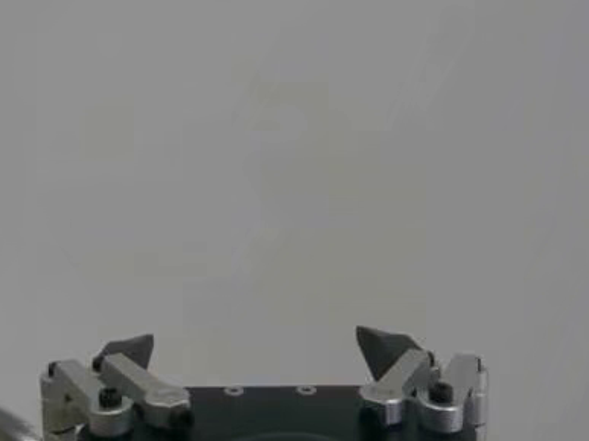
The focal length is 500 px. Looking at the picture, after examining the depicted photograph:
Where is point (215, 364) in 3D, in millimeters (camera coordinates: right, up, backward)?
(-95, -170, -586)

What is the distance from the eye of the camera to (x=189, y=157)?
0.667 meters

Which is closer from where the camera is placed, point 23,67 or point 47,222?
point 47,222

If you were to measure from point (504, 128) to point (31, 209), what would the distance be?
63.8 centimetres

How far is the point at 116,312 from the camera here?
0.633 metres

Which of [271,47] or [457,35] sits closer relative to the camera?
[457,35]

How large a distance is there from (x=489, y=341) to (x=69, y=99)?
0.661 metres

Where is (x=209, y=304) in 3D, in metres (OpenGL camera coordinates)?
(-0.106, -0.103, -0.607)

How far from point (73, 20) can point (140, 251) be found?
414 millimetres

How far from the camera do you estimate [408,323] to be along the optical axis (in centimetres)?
54.1

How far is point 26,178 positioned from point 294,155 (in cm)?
42.0

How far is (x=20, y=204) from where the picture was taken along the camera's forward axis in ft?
2.345

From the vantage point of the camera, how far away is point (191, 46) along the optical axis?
2.340 ft

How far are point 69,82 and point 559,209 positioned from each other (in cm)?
68.5

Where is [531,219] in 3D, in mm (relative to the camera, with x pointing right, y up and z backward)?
(238, 1, -537)

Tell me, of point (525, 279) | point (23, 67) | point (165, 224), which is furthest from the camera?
point (23, 67)

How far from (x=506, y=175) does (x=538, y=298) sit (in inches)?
5.16

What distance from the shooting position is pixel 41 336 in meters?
0.649

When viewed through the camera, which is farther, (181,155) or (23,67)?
(23,67)

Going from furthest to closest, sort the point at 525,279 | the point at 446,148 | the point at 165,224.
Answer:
the point at 165,224 → the point at 446,148 → the point at 525,279

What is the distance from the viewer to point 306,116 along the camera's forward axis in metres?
0.640

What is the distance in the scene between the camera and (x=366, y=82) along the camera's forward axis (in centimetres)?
62.9

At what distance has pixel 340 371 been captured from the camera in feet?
1.790
